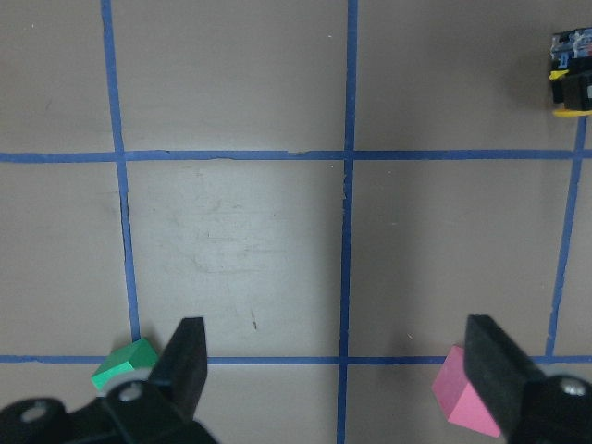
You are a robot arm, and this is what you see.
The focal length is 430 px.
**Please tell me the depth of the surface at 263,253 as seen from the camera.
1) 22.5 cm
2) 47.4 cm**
2)

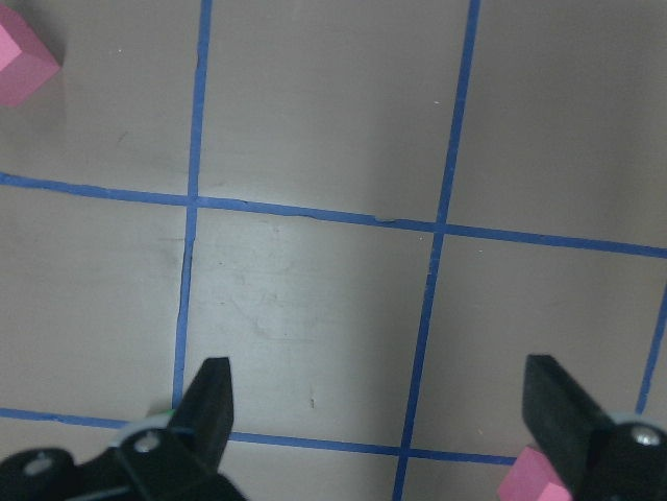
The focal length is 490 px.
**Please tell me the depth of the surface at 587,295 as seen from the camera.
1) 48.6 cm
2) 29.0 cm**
1)

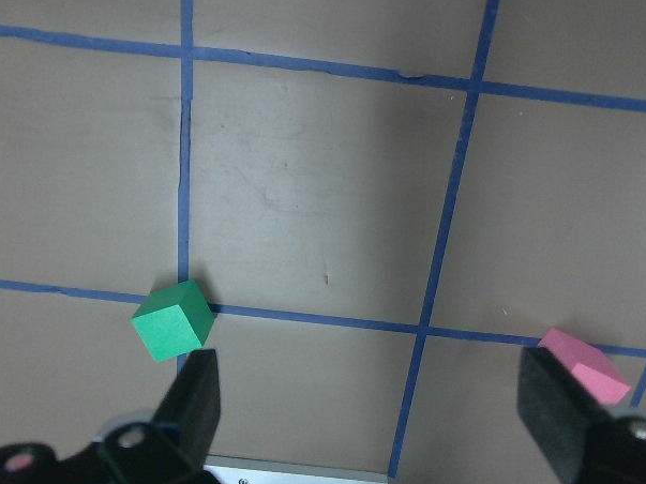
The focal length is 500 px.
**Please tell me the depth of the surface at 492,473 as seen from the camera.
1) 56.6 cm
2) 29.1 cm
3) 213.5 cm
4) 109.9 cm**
1)

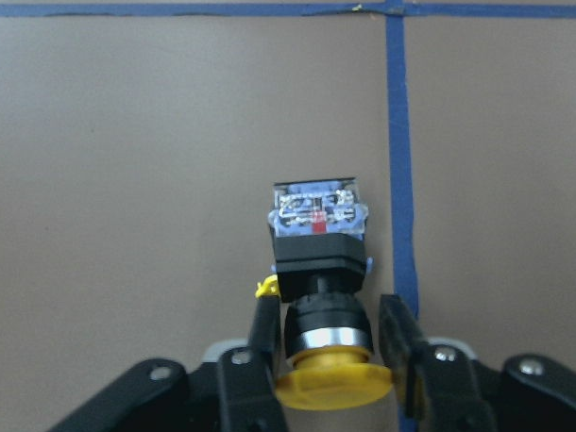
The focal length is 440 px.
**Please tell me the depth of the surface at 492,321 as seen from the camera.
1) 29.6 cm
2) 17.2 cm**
2)

